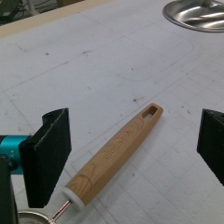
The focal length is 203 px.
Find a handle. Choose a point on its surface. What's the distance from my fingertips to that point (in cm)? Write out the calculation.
Where the fingertips would meet: at (132, 125), depth ≈ 11.4 cm
Handle: at (118, 151), depth ≈ 16.4 cm
Ahead = object depth − fingertip depth = 16.4 − 11.4 = 5.0 cm
Right of the fingertips ≈ -0.7 cm
Down from the fingertips ≈ 2.5 cm
Straight-line distance = √(ahead² + right² + down²) = √(5.0² + (-0.7)² + 2.5²) = 5.6 cm
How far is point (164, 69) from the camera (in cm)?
26.9
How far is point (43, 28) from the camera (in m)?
0.35
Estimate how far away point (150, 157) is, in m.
0.18
